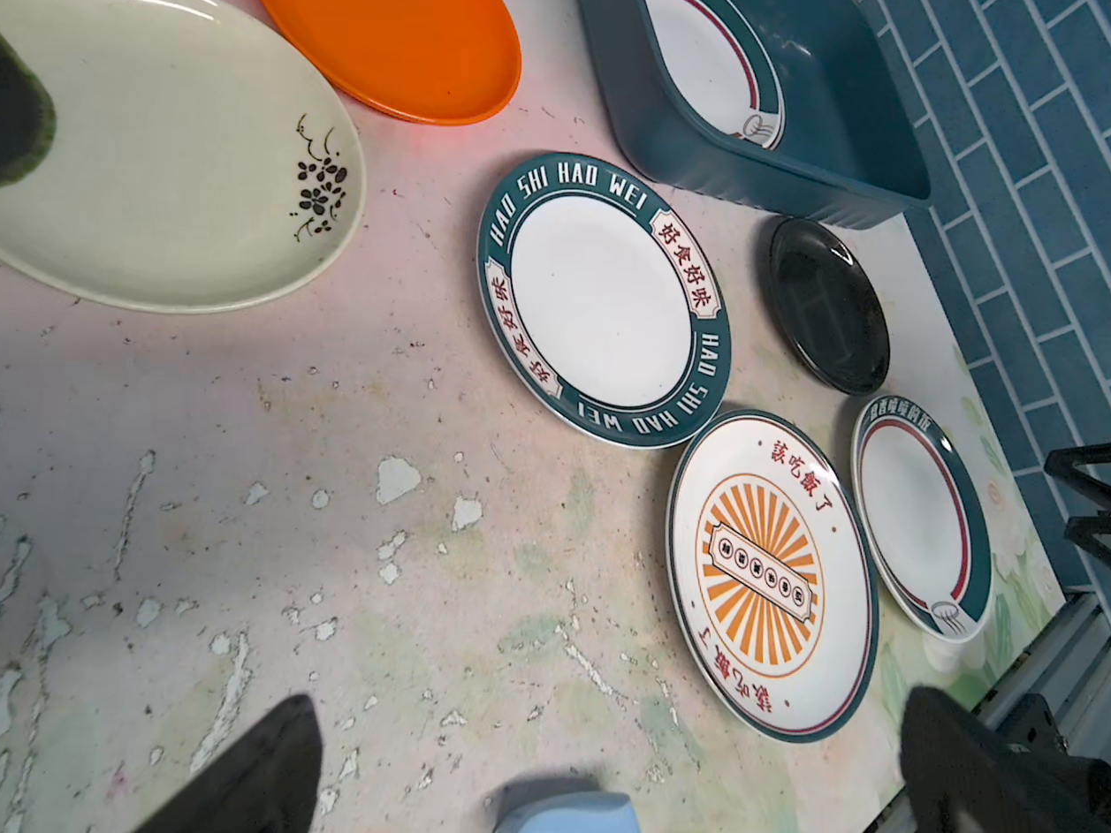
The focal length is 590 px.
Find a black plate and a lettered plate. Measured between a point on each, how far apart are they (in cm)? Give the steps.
Black plate: at (822, 296), depth ≈ 50.9 cm
Lettered plate: at (598, 285), depth ≈ 37.2 cm
Gap in the image plane ≈ 19.0 cm
Depth gap = 50.9 − 37.2 = 13.7 cm
Total distance = √(gap in the image plane² + depth gap²) = √(19.0² + 13.7²) = 23.4 cm
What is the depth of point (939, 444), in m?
0.534
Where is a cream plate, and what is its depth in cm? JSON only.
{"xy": [127, 138], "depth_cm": 25.0}
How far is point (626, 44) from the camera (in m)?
0.397
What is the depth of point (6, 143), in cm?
22.2
